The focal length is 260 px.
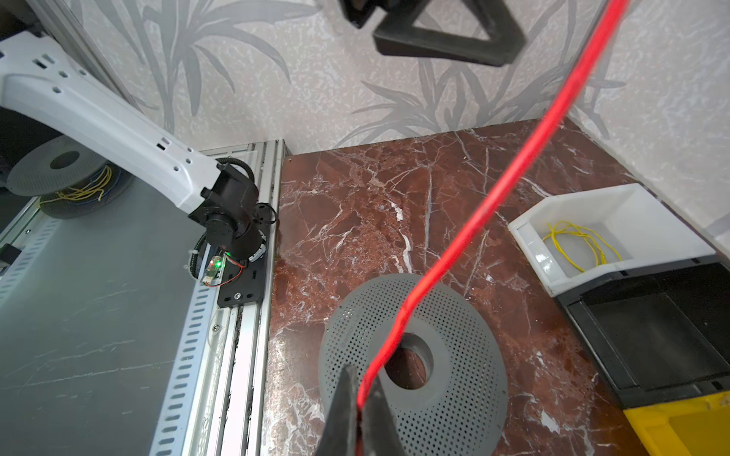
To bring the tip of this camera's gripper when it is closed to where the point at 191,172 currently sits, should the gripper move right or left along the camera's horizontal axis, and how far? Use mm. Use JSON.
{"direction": "left", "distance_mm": 204}

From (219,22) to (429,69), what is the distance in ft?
1.437

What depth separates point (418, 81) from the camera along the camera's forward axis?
23.78 inches

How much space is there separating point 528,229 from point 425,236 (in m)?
0.156

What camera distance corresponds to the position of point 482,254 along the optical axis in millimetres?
427

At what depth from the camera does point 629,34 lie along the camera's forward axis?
20.22 inches

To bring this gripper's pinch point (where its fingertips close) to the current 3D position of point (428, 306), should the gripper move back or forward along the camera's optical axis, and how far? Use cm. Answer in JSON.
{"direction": "forward", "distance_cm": 22.0}

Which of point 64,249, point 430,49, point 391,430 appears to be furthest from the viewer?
point 64,249

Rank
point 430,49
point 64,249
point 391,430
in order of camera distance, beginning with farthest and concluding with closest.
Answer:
point 64,249 → point 430,49 → point 391,430

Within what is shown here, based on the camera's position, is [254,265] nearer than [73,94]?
No

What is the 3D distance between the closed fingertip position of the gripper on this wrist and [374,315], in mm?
226

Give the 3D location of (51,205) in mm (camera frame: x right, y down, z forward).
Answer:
(-674, -53, 567)

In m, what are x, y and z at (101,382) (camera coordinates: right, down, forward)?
(-0.351, 0.197, 0.354)

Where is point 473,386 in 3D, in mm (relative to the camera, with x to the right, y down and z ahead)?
(121, 150, 263)

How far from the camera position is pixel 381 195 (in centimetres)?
52.5

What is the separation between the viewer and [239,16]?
48.0 cm

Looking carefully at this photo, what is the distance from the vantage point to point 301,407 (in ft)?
1.056

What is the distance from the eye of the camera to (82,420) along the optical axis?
0.329 metres

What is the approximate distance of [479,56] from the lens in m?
0.138

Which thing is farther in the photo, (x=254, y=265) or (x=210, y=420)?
(x=254, y=265)

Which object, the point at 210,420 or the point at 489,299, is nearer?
the point at 210,420

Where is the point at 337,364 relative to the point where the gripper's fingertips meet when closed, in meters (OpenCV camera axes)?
(-0.020, 0.089, 0.191)

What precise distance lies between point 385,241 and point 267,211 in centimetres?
23.8

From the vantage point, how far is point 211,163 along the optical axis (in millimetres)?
348

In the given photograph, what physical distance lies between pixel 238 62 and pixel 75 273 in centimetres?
48.5

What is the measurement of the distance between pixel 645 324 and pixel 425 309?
30.7 cm

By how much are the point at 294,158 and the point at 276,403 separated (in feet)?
1.548
